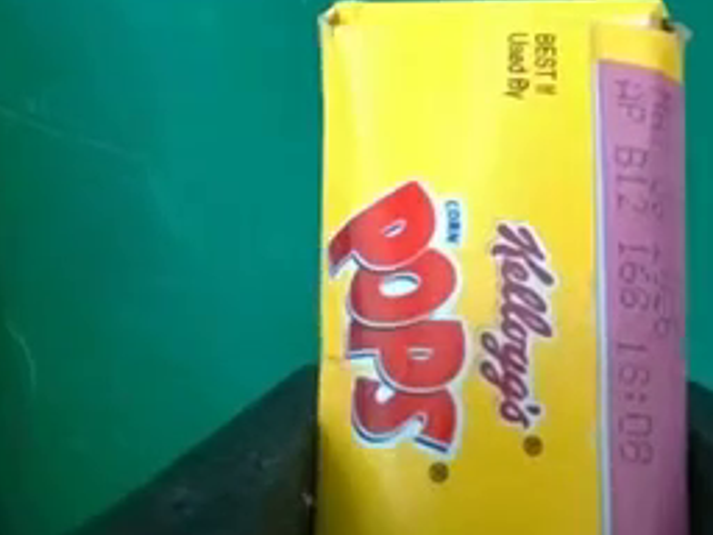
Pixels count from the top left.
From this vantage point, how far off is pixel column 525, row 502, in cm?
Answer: Roughly 8.1 cm from the viewpoint.
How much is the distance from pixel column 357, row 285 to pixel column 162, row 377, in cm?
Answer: Around 13.6 cm, point to point.
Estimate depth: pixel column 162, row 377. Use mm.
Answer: Roughly 212 mm.
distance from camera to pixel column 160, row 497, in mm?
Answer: 73 mm.
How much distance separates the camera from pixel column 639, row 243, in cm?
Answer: It's roughly 8.4 cm from the lens.
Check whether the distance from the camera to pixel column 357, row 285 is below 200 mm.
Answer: Yes.
